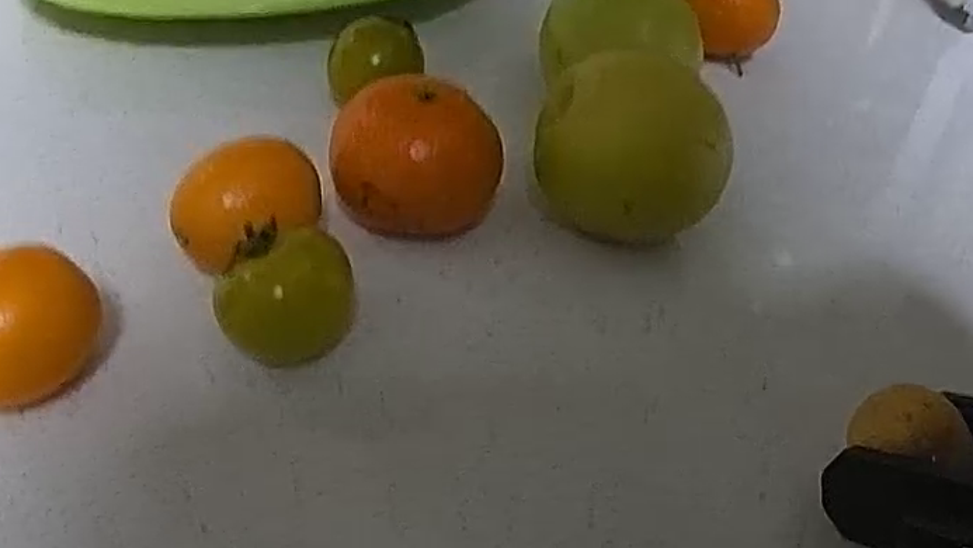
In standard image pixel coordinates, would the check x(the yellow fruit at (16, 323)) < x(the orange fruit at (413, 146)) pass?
yes
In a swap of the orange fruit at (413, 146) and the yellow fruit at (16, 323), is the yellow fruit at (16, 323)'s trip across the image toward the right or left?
right
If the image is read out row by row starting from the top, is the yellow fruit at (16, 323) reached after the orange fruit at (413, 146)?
yes
